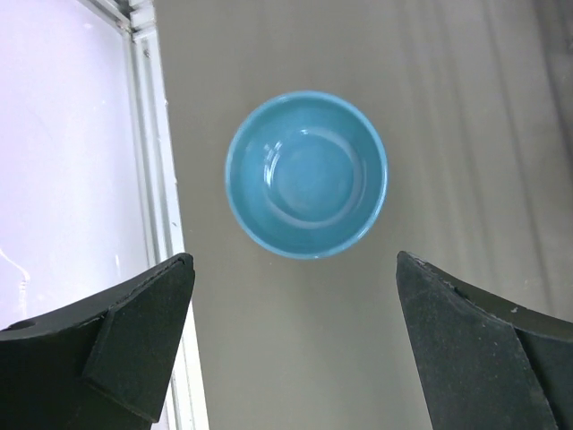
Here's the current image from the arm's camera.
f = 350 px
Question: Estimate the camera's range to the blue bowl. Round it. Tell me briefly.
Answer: About 29 centimeters.

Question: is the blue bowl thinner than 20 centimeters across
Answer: yes

